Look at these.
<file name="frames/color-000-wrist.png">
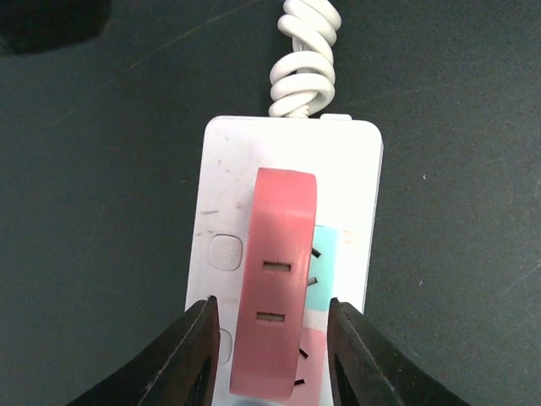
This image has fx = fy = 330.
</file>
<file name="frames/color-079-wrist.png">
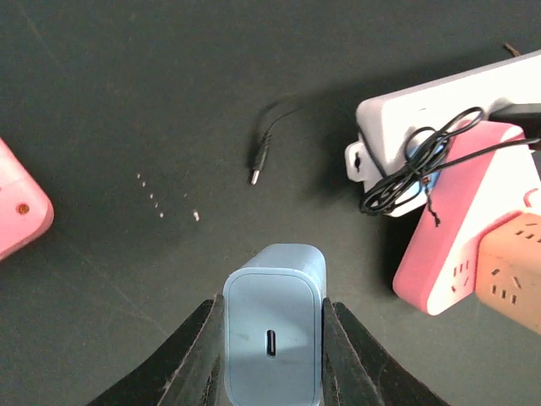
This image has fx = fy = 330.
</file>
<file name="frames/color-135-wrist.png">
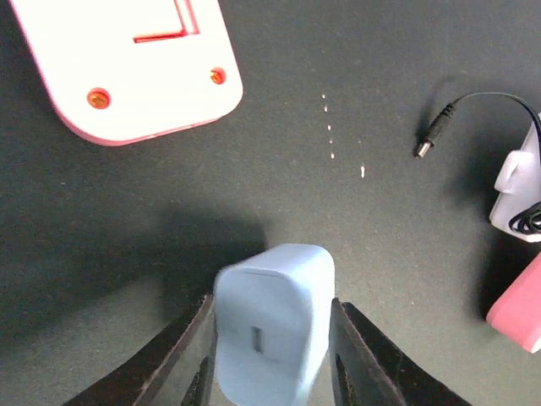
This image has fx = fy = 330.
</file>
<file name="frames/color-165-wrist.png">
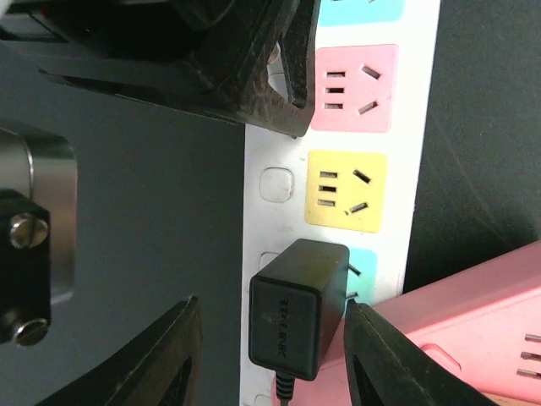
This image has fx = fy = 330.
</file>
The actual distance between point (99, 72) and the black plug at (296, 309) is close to 88 mm.
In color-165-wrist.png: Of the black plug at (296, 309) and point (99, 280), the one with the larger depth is point (99, 280).
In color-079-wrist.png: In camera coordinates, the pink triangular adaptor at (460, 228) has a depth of 210 mm.
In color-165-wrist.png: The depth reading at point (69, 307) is 282 mm.
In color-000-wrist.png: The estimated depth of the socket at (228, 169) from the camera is 146 mm.
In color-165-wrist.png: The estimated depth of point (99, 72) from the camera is 79 mm.
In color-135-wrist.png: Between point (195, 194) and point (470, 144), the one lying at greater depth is point (470, 144).
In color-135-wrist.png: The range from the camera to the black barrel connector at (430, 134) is 181 mm.
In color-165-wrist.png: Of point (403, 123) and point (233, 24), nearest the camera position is point (233, 24).
